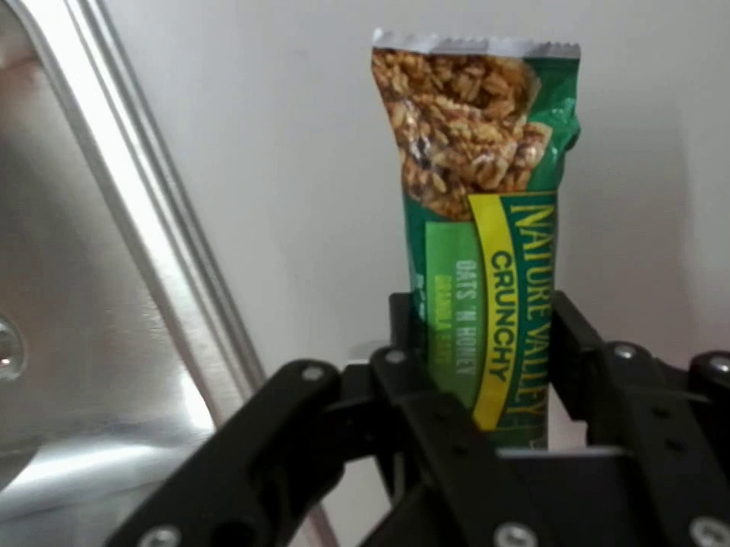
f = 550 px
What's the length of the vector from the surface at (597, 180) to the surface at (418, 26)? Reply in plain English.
9.4 centimetres

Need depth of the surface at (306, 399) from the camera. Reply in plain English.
Roughly 11.2 centimetres.

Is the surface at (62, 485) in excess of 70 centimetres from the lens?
No.

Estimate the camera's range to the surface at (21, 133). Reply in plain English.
That's 23.8 centimetres.

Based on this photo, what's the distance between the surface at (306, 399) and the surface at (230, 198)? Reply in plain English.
About 14.7 centimetres apart.

